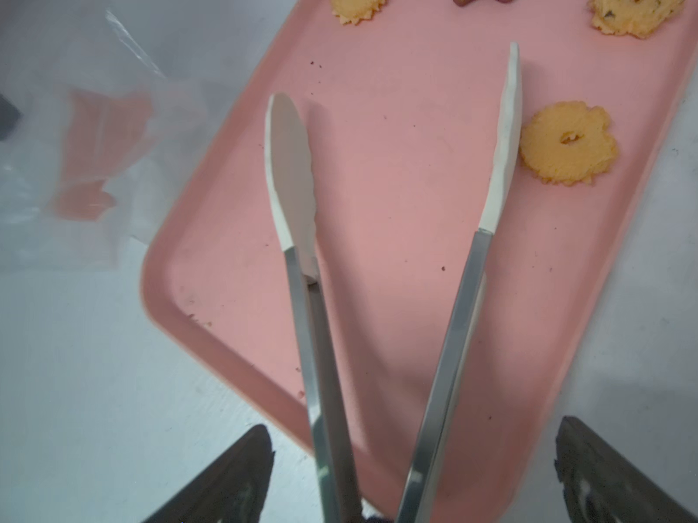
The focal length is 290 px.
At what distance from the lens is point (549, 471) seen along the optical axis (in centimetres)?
10.0

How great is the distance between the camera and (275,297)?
165 mm

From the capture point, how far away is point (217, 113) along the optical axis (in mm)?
221

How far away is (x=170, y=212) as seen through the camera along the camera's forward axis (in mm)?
202

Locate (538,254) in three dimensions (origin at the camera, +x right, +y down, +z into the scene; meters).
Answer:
(0.087, -0.003, 0.123)

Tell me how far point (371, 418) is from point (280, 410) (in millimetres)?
44

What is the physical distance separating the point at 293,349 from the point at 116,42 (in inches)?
11.71

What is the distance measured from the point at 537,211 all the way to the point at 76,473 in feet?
0.906

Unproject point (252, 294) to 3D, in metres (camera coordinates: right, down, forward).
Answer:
(-0.052, 0.018, 0.171)

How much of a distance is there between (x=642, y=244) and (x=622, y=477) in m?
0.099

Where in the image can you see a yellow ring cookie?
[593, 154]

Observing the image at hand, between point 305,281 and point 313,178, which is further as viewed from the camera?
point 313,178

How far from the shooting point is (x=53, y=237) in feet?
0.787

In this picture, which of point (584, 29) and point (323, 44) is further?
point (323, 44)

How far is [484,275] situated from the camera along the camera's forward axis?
0.127 metres

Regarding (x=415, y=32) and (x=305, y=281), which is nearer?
(x=305, y=281)

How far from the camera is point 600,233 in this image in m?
0.115

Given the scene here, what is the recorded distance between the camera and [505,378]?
0.113 metres
